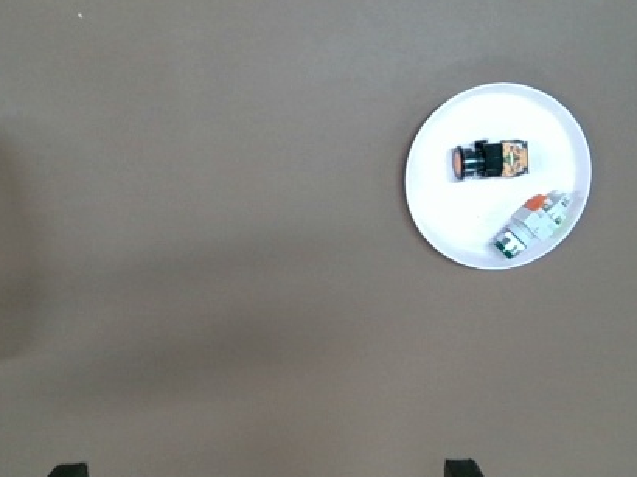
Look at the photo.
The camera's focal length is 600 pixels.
**Question:** Tell me how wide the white plate at (460, 216) is. (in inches) No need to be exact. Digits only.
**Answer:** 7

**Question:** Give me the depth of the white plate at (460, 216). (in inches) No need to be exact. Digits only.
**Answer:** 24

